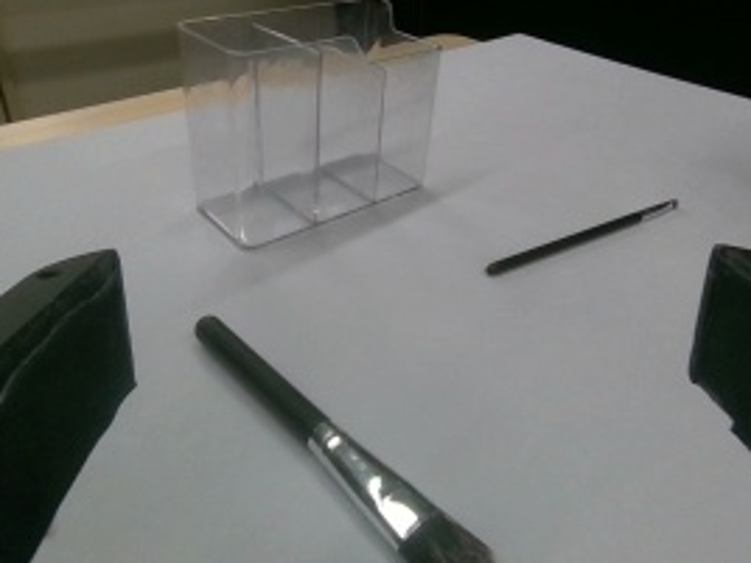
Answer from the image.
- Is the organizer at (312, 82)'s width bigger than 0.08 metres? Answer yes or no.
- Yes
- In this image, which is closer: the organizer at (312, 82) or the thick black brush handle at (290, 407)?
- The thick black brush handle
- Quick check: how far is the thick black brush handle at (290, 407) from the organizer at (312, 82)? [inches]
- About 5.8 inches
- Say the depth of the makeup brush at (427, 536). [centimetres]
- About 17.4 centimetres
